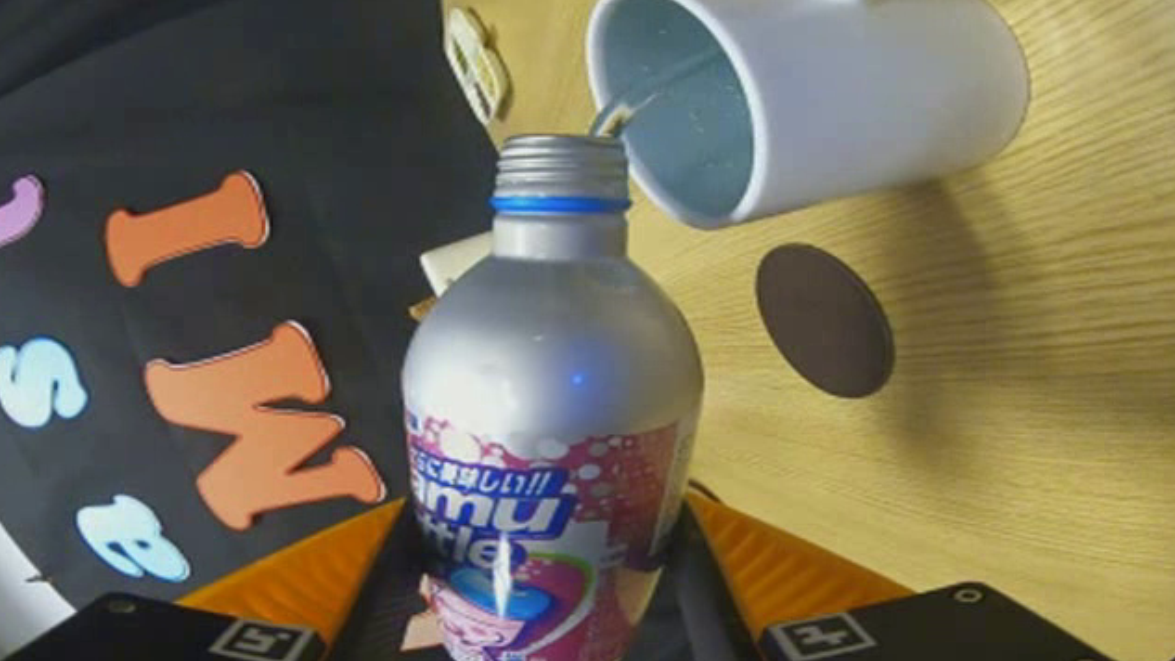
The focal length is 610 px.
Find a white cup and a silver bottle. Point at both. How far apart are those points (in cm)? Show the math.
White cup: pixel (845, 78), depth ~ 9.2 cm
Silver bottle: pixel (555, 351), depth ~ 10.1 cm
Difference in the image plane ~ 7.6 cm
Depth difference = 10.1 - 9.2 = 0.9 cm
Distance = sqrt(difference in the image plane**2 + depth difference**2) = sqrt(7.6**2 + 0.9**2) = 7.7 cm
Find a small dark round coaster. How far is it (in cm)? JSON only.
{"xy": [819, 311], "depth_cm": 23.8}
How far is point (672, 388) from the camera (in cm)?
10.7
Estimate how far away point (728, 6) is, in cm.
9.1
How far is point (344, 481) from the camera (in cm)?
79.0
